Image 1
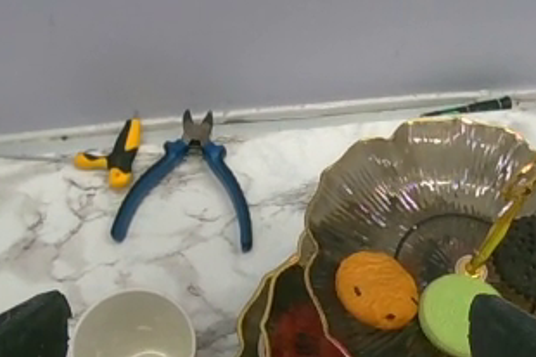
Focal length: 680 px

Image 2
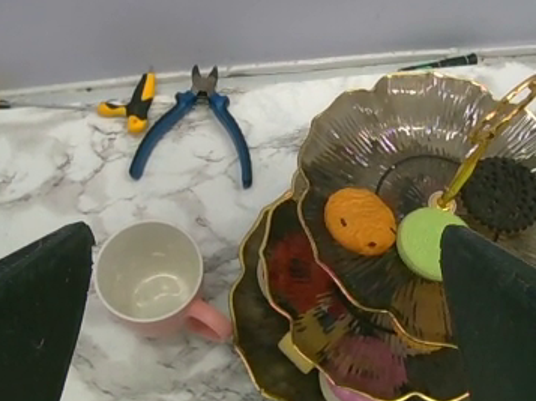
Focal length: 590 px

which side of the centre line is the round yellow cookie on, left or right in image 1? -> Right
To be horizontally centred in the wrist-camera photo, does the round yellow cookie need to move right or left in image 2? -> Left
